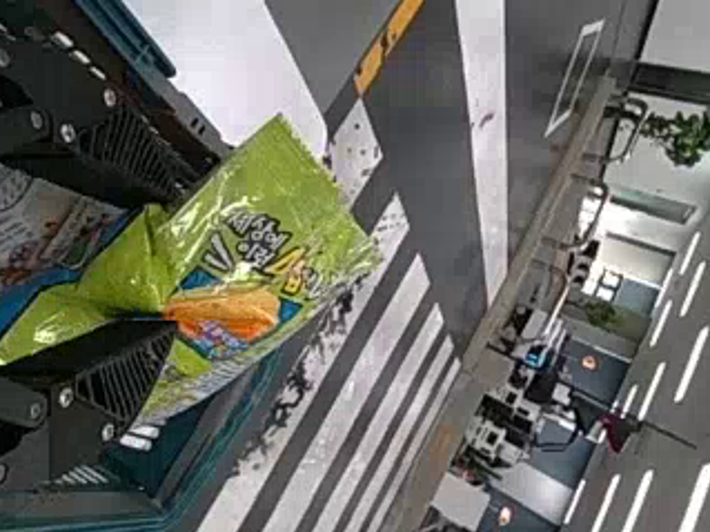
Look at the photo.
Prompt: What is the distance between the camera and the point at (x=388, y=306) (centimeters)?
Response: around 312.1 cm

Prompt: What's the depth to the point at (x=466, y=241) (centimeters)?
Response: around 412.5 cm

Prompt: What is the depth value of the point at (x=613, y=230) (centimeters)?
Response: around 1308.5 cm

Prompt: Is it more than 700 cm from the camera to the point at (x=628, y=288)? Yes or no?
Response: yes

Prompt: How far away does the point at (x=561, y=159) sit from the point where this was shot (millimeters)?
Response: around 6697 mm

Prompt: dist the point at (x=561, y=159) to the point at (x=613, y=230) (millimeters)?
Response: around 7552 mm

